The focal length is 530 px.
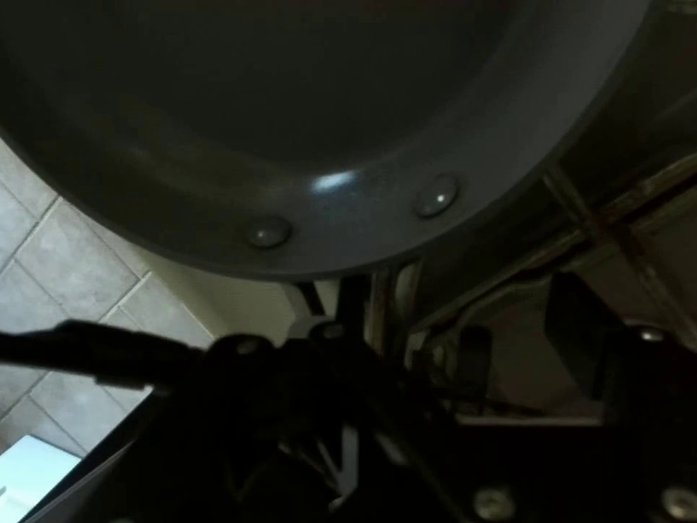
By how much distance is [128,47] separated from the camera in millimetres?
160

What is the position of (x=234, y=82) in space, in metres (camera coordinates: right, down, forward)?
(-0.035, -0.056, 0.168)

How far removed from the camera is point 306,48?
16.3 cm

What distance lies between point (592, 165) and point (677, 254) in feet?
0.279

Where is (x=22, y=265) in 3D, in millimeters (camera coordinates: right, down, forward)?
(-933, 11, 1556)

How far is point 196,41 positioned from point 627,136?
0.163 metres

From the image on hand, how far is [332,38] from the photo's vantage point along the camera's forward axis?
0.161 meters

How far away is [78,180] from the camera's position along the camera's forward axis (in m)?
0.154

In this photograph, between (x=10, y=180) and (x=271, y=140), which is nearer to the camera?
(x=271, y=140)

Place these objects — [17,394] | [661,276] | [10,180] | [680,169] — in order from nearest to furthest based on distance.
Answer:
1. [680,169]
2. [661,276]
3. [10,180]
4. [17,394]

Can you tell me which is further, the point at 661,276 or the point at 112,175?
the point at 661,276

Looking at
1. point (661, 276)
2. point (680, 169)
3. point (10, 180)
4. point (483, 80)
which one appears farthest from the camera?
point (10, 180)

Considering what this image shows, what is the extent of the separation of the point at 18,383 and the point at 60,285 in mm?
490

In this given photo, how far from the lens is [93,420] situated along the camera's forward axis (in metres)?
1.758

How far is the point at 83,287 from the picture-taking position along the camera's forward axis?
1.525 m

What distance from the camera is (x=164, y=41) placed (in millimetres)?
161

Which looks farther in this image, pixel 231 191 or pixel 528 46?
pixel 231 191

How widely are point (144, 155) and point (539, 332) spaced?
203mm

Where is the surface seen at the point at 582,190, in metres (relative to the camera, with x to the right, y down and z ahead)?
(0.096, -0.029, 0.216)

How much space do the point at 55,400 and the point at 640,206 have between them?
6.417 feet

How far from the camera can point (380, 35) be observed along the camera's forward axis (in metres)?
0.159

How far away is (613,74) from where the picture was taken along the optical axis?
0.401 ft

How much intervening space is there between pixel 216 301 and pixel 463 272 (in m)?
0.119
